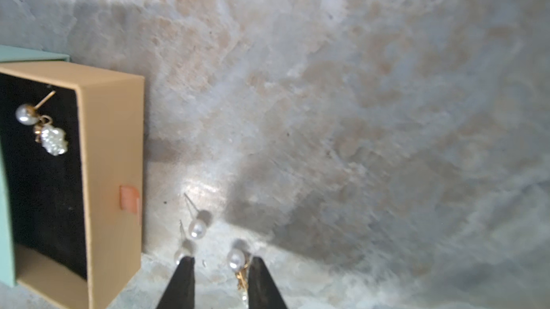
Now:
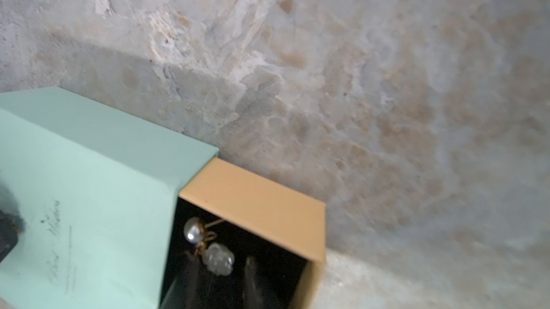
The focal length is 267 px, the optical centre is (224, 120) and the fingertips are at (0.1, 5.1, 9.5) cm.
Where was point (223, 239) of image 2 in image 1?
[58, 122]
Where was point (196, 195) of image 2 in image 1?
[4, 67]
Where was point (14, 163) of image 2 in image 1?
out of view
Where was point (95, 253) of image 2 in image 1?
out of view
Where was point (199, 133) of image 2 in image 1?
[54, 46]
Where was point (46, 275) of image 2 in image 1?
out of view
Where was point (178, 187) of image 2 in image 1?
out of view
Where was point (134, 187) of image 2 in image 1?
out of view
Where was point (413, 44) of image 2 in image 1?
out of view
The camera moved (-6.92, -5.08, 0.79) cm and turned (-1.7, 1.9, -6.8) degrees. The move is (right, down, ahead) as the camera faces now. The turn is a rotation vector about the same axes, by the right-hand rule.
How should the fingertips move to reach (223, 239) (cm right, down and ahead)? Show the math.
Same point in image 1: (58, 122)
Lens distortion: small
Without the rotation = (58, 122) rotated by (1.7, -1.9, 6.8) degrees = (47, 93)
Shift in x = 47 - 223 = -176 px
Pixels from centre = 47 - 224 = -177 px
Depth = (focal length × move right - pixels from centre × move ahead) / shift = (267 × (-6.92) - (-177) × 0.79) / (-176) = (-1847.64 - (-139.83)) / (-176) = -1707.81 / (-176) = 9.7 cm
Right of the camera ≈ 0.0 cm
Down from the camera ≈ 4.0 cm
Offset = (right, down, depth) - fingertips = (0.0, 4.0, 9.7) - (0.1, 5.1, 9.5) = (-0.1, -1.1, 0.2) cm
If I closed now, would that point be between the fingertips? maybe
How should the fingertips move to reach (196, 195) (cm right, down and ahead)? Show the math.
Same point in image 1: (4, 67)
Lens distortion: small
Without the rotation = (4, 67) rotated by (1.7, -1.9, 6.8) degrees = (-4, 30)
Shift in x = -4 - 196 = -200 px
Pixels from centre = -4 - 224 = -228 px
Depth = (focal length × move right - pixels from centre × move ahead) / shift = (267 × (-6.92) - (-228) × 0.79) / (-200) = (-1847.64 - (-180.12)) / (-200) = -1667.52 / (-200) = 8.3 cm
Right of the camera = (x - centre x) × depth / focal length = (196 - 224) × 8.3 / 267 = -0.9 cm
Down from the camera = (y - centre y) × depth / focal length = (195 - 120) × 8.3 / 267 = 2.3 cm
Offset = (right, down, depth) - fingertips = (-0.9, 2.3, 8.3) - (0.1, 5.1, 9.5) = (-1.0, -2.8, -1.2) cm
If I closed now, would that point be between the fingertips? no
